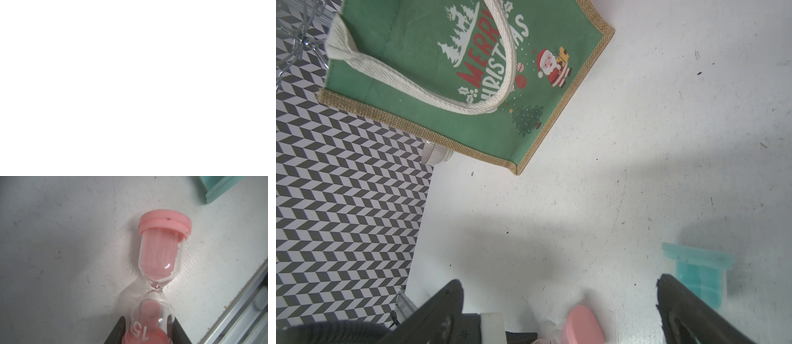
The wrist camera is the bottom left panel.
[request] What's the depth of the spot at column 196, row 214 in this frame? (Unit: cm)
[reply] 10.8 cm
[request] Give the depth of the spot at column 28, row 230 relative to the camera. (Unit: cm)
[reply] 8.5 cm
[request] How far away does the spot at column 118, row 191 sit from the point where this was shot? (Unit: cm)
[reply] 9.5 cm
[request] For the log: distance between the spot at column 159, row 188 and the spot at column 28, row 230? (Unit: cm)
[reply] 13.3 cm
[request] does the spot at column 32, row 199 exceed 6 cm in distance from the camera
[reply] yes
